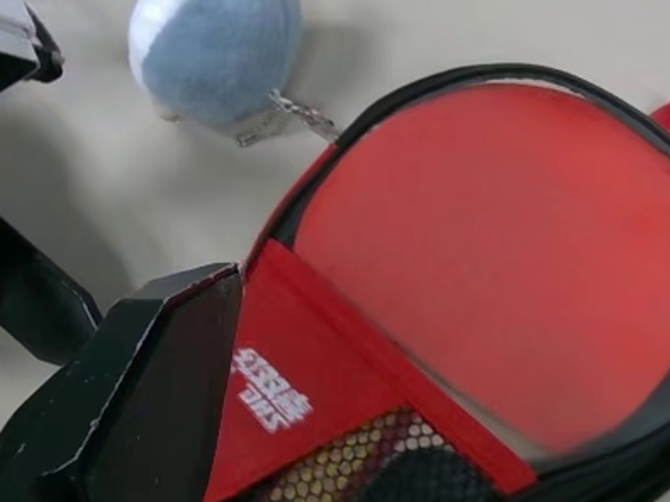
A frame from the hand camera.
**Question:** So how far away from us is the point at x=575, y=370 in this picture? Reply in plain English.
**Answer:** The camera sees the point at x=575, y=370 at a depth of 228 millimetres.

**Question:** How far does the point at x=80, y=397 lie from the point of view of this shot? Reply in plain English.
**Answer:** As far as I can tell, the point at x=80, y=397 is 67 millimetres from the camera.

**Question:** Checking: how far is the point at x=160, y=253 from my camera right now? Reply in plain English.
**Answer:** The camera's distance to the point at x=160, y=253 comes out to 283 millimetres.

**Question:** Could you estimate how far the point at x=497, y=160 is from the camera? Reply in plain English.
**Answer:** From where the picture was taken, the point at x=497, y=160 is about 271 millimetres away.

